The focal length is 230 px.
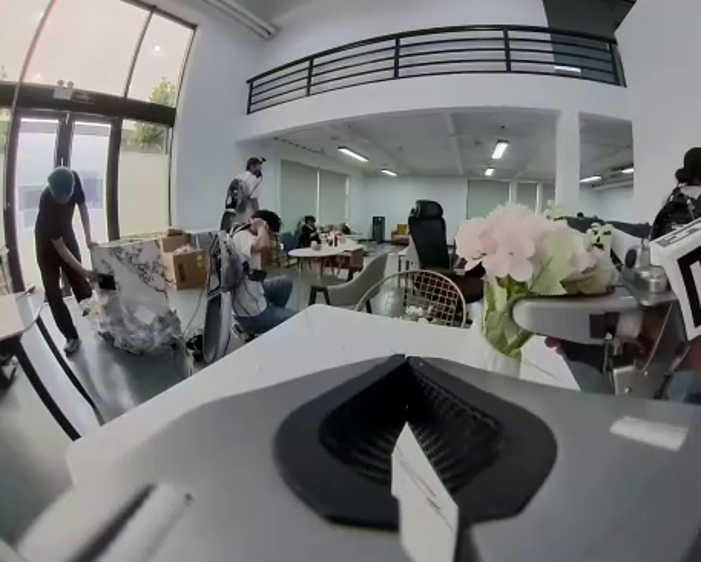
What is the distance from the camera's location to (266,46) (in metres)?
3.339

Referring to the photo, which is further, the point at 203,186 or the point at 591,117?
the point at 203,186

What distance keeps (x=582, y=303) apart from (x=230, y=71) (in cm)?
564.4

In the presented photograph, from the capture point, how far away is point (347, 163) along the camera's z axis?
582.1 cm

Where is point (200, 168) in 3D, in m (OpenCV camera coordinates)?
(-2.757, -1.869, 3.620)

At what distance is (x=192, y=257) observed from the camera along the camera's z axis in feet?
11.111

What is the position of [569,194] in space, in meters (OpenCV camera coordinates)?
(2.425, -0.916, 1.742)

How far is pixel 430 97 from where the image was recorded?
7.184ft

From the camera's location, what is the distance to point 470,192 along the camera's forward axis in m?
4.897

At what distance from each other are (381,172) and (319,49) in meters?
3.266

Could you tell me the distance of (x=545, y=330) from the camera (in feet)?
0.432

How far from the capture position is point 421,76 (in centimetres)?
215.3

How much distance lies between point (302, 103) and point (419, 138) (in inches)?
89.68

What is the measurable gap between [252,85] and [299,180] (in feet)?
8.207

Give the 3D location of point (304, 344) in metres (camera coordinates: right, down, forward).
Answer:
(-0.111, 0.152, 0.563)

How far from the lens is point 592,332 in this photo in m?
0.105

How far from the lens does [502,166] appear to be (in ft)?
13.791

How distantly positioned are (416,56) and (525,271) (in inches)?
147.82

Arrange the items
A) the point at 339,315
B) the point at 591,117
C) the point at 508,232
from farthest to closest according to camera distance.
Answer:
the point at 591,117, the point at 339,315, the point at 508,232

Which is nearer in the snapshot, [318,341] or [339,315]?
[318,341]

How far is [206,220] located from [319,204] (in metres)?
2.999

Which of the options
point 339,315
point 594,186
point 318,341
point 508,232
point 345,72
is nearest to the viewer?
point 508,232
